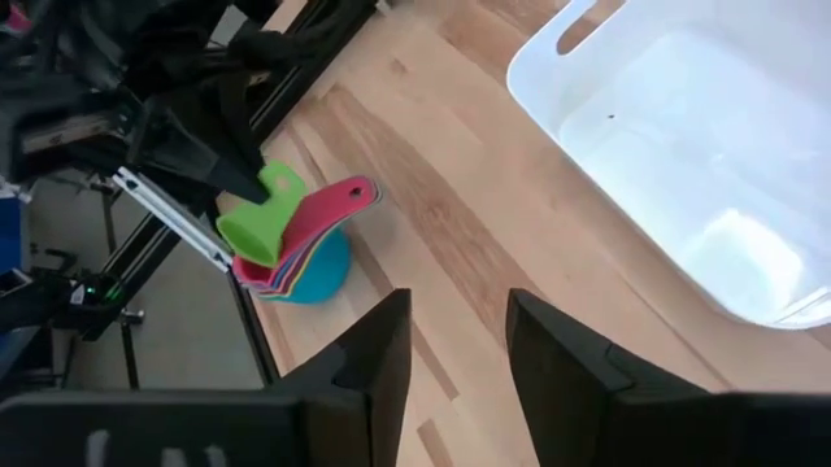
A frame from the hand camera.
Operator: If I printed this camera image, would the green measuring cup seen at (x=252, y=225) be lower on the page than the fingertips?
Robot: No.
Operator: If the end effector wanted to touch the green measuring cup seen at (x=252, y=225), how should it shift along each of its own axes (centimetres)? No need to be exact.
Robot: It's 12 centimetres to the left, 3 centimetres down and 16 centimetres forward in the gripper's frame.
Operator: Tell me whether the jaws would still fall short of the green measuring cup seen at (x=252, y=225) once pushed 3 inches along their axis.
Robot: Yes
